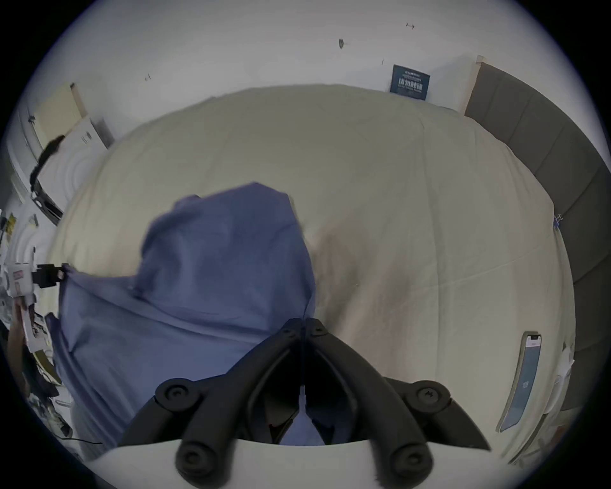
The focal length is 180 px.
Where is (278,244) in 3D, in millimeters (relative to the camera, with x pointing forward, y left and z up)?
(166, 25, 1)

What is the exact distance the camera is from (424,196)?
0.190 m

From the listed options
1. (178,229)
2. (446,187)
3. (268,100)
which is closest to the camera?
(178,229)

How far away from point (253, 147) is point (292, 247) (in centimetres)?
19.7

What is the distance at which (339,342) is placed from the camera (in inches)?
3.18

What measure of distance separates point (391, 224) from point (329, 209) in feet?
0.219

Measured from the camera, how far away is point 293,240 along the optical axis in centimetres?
16.7

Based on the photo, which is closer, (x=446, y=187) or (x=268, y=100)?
(x=446, y=187)

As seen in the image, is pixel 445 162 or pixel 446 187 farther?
pixel 445 162

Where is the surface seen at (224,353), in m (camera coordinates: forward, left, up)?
(0.134, 0.074, -0.098)

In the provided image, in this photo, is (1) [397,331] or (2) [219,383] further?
(1) [397,331]

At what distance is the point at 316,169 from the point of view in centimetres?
21.7

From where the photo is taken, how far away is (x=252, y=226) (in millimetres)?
175

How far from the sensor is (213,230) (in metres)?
0.172

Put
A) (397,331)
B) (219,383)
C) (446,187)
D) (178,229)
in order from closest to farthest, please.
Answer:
(219,383)
(397,331)
(178,229)
(446,187)

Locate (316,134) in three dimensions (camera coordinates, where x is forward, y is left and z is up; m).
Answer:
(0.265, -0.018, 0.183)

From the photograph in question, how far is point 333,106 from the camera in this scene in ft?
1.117

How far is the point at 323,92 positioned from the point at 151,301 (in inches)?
24.90

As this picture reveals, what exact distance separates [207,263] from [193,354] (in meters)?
0.093

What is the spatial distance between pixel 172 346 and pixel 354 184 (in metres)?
0.271

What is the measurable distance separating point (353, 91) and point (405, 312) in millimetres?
629

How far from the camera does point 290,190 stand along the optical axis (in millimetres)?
202

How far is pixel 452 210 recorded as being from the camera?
0.179 m
